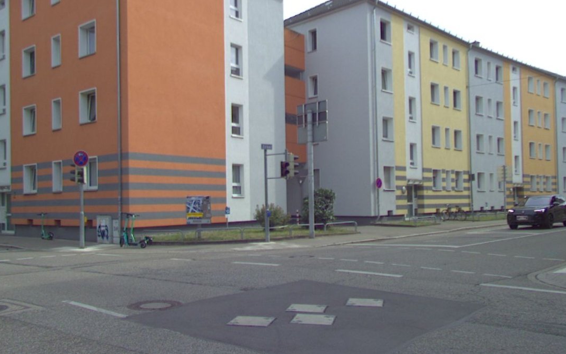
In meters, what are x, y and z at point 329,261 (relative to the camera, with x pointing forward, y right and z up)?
(14.37, 1.24, -2.22)

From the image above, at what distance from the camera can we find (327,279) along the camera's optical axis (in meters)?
10.5

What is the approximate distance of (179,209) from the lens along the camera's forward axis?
21.6 meters

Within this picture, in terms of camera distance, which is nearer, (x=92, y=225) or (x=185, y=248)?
(x=185, y=248)

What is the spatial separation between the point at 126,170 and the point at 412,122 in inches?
774

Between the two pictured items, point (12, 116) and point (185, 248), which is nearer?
point (185, 248)

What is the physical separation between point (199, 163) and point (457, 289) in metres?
15.0

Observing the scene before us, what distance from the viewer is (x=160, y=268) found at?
13.3m

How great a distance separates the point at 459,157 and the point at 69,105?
2621cm

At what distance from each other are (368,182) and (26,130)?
701 inches

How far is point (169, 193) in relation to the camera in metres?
21.1

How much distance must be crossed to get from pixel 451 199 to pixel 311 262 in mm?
24240

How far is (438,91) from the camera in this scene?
35511 millimetres

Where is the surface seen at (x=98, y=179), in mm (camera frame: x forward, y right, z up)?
(20809, -7454, -104)

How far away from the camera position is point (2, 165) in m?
26.6

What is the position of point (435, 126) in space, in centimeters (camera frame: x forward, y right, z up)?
(3484, 981, 315)

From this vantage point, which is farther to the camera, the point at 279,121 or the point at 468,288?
the point at 279,121

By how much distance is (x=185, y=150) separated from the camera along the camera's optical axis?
72.3 feet

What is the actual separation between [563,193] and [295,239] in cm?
3893

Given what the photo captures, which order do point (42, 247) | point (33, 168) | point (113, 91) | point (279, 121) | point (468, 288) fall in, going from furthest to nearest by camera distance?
point (279, 121)
point (33, 168)
point (42, 247)
point (113, 91)
point (468, 288)

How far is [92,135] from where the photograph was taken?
21160 mm

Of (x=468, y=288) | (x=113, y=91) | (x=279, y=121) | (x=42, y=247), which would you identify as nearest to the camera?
(x=468, y=288)

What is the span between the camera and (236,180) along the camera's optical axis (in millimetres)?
25122
